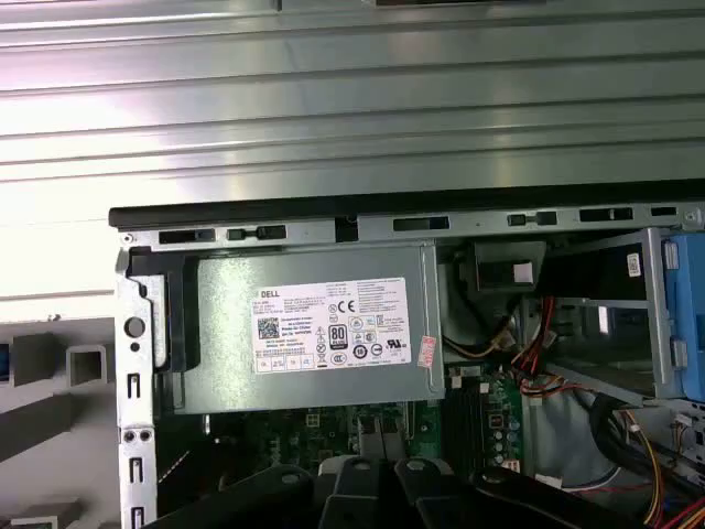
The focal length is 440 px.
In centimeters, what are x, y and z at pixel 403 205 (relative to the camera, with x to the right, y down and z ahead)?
(2.4, -3.1, 20.8)

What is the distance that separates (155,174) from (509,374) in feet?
1.112

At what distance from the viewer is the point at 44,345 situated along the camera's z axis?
35.3cm

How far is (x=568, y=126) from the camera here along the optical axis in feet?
1.265

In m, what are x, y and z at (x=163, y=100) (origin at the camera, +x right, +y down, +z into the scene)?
(-0.166, -0.148, 0.379)

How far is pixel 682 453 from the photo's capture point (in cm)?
36.1

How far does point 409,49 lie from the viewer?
0.385 meters

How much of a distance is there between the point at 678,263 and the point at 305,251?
18.4 cm

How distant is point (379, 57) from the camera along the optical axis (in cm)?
38.4

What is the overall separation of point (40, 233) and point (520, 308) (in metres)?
0.408

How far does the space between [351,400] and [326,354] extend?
0.026 meters

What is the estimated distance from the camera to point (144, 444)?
0.196 m

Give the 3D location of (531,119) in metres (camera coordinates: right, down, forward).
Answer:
(0.159, -0.134, 0.385)

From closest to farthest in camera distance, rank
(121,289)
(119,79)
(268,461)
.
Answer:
1. (121,289)
2. (268,461)
3. (119,79)

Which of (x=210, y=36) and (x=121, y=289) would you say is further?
(x=210, y=36)

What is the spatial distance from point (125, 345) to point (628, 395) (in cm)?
25.9

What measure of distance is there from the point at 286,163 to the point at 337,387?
228 millimetres

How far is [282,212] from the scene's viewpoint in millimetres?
206

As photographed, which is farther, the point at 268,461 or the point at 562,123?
the point at 562,123

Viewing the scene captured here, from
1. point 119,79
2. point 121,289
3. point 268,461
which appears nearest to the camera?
point 121,289

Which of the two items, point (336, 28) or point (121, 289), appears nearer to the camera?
point (121, 289)

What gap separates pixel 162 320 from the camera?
201mm

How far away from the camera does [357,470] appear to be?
0.348 feet
